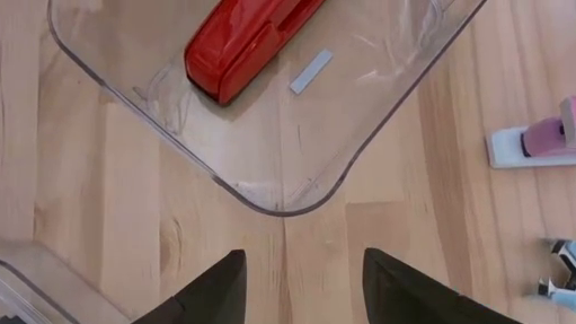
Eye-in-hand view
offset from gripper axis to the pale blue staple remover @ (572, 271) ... right by 0.207 metres, then down by 0.084 metres
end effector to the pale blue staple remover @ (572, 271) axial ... 0.134 metres
